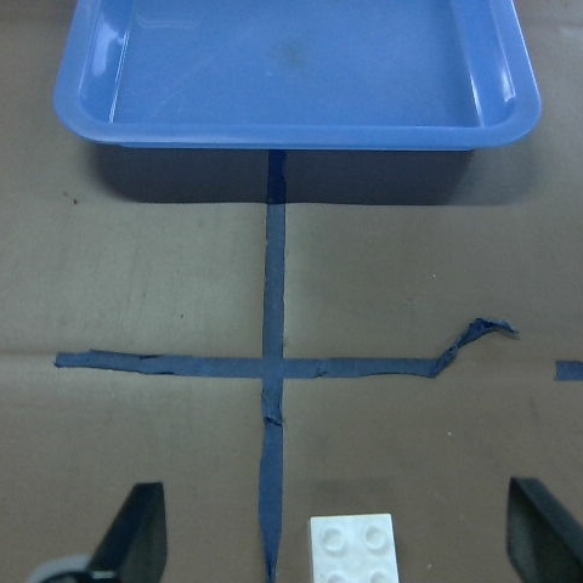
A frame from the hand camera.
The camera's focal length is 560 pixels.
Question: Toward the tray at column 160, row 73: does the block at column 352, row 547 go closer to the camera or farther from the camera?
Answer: Farther.

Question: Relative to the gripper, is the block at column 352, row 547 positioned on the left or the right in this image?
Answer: Right.

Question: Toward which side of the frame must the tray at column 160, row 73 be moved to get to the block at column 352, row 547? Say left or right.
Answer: Right.

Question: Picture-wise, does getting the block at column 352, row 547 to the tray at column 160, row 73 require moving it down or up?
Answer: Up.

